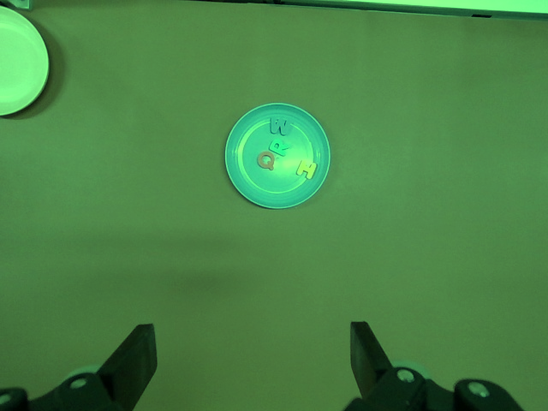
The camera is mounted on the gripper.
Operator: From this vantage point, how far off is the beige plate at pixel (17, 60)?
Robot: About 62.0 centimetres
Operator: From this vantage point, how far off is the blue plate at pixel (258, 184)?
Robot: About 63.9 centimetres
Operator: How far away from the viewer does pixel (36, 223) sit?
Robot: About 63.9 centimetres
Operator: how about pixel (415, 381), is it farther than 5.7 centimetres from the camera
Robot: Yes
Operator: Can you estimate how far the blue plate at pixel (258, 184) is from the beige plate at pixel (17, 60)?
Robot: About 51.0 centimetres
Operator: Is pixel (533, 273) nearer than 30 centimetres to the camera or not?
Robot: No
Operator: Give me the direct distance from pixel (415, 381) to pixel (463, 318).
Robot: About 67.6 centimetres
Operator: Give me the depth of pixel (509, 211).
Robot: About 65.9 centimetres
